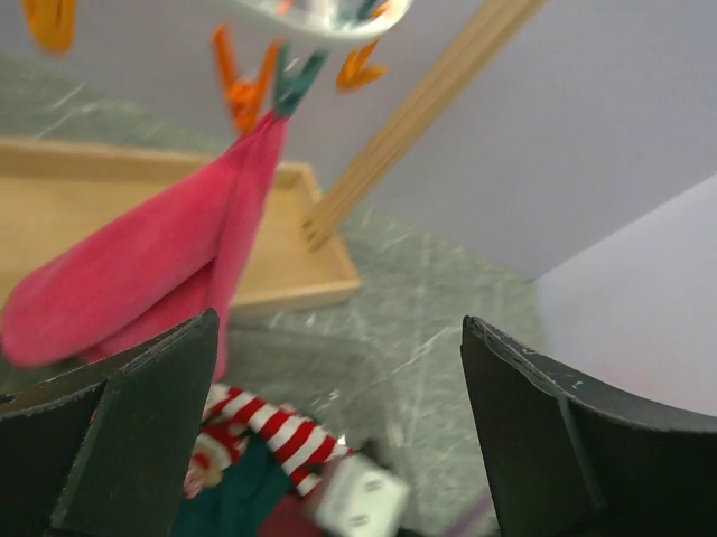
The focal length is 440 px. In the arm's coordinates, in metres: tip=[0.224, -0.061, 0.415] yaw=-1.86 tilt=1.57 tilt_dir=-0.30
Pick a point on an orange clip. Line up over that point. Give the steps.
Orange clip: at (46, 30)
Spot straight below the gripper: (107, 509)
Error right in the image ~ -0.129 m
Error up in the image ~ 0.107 m
Image right, in the arm's axes = (cos(yaw), sin(yaw)) = (cos(-1.86), sin(-1.86)) = (-0.285, -0.958)
Image up, in the arm's axes = (-sin(yaw), cos(yaw)) = (0.958, -0.285)
Move = error right * image right + error up * image up = -0.129 * (-0.285, -0.958) + 0.107 * (0.958, -0.285) = (0.139, 0.093) m
New position = tip + move = (0.224, -0.061) + (0.139, 0.093) = (0.363, 0.032) m
Distance to move = sqrt(0.139**2 + 0.093**2) = 0.167 m
Lined up before moving (within 0.02 m)? 0.167 >= 0.02, so no
